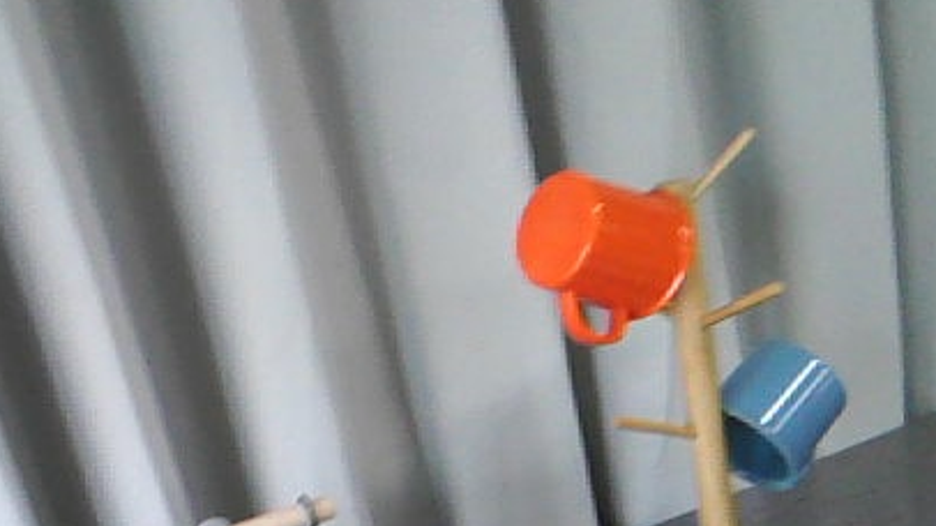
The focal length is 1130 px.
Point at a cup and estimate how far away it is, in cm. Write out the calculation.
Pixel: (609, 245)
Edges: (558, 173), (657, 310)
Apparent size = √((657 - 558)² + (310 - 173)²) = 169 px
Physical size ≈ 8.9 cm
Depth = focal length × physical size / apparent size = 1130 × 8.9 / 169 = 59.5 cm
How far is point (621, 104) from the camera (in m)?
0.744
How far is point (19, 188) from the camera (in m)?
0.623
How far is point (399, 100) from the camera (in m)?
0.704
